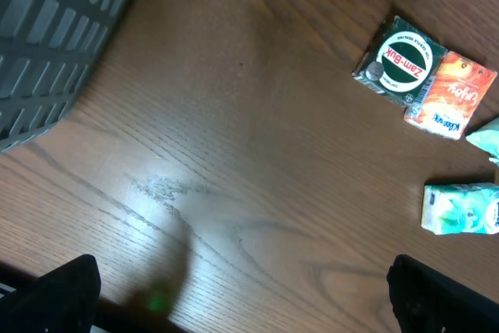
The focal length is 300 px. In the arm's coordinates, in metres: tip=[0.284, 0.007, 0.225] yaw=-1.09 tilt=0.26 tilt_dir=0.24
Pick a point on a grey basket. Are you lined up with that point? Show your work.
Grey basket: pixel (22, 44)
Going straight down, the gripper lands at: (227, 154)
Error right in the image: about -0.115 m
Error up in the image: about 0.085 m
Image right, in the arm's axes = (cos(yaw), sin(yaw)) = (cos(-1.09), sin(-1.09)) = (0.462, -0.887)
Image up, in the arm's axes = (-sin(yaw), cos(yaw)) = (0.887, 0.462)
Move = error right * image right + error up * image up = -0.115 * (0.462, -0.887) + 0.085 * (0.887, 0.462) = (0.022, 0.141) m
New position = tip + move = (0.284, 0.007) + (0.022, 0.141) = (0.306, 0.148) m
Distance to move = sqrt(0.022^2 + 0.141^2) = 0.143 m
Lined up (within 0.02 m)? 0.143 >= 0.02, so no
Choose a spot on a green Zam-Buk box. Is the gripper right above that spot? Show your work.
Green Zam-Buk box: pixel (400, 61)
Going straight down, the gripper lands at: (227, 154)
Error right in the image: about 0.167 m
Error up in the image: about 0.096 m
Image right, in the arm's axes = (cos(yaw), sin(yaw)) = (cos(-1.09), sin(-1.09)) = (0.462, -0.887)
Image up, in the arm's axes = (-sin(yaw), cos(yaw)) = (0.887, 0.462)
Move = error right * image right + error up * image up = 0.167 * (0.462, -0.887) + 0.096 * (0.887, 0.462) = (0.162, -0.104) m
New position = tip + move = (0.284, 0.007) + (0.162, -0.104) = (0.446, -0.097) m
Distance to move = sqrt(0.162^2 + (-0.104)^2) = 0.193 m
Lined up (within 0.02 m)? 0.193 >= 0.02, so no
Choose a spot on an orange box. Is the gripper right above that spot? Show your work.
Orange box: pixel (439, 112)
Going straight down, the gripper lands at: (227, 154)
Error right in the image: about 0.210 m
Error up in the image: about 0.047 m
Image right, in the arm's axes = (cos(yaw), sin(yaw)) = (cos(-1.09), sin(-1.09)) = (0.462, -0.887)
Image up, in the arm's axes = (-sin(yaw), cos(yaw)) = (0.887, 0.462)
Move = error right * image right + error up * image up = 0.210 * (0.462, -0.887) + 0.047 * (0.887, 0.462) = (0.139, -0.165) m
New position = tip + move = (0.284, 0.007) + (0.139, -0.165) = (0.423, -0.158) m
Distance to move = sqrt(0.139^2 + (-0.165)^2) = 0.216 m
Lined up (within 0.02 m)? 0.216 >= 0.02, so no
